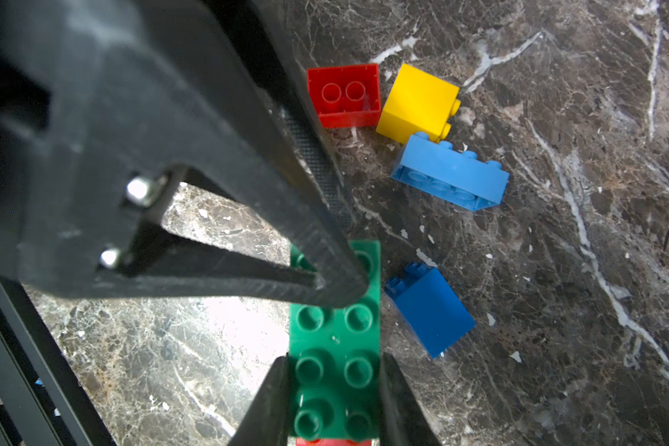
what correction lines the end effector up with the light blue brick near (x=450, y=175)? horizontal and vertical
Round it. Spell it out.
right by seven centimetres, up by four centimetres

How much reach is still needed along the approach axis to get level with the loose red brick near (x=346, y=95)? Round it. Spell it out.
thirteen centimetres

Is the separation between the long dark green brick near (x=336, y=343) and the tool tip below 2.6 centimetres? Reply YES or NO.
YES

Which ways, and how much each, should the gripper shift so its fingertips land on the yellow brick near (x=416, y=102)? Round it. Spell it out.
right by five centimetres, up by eight centimetres, forward by eleven centimetres

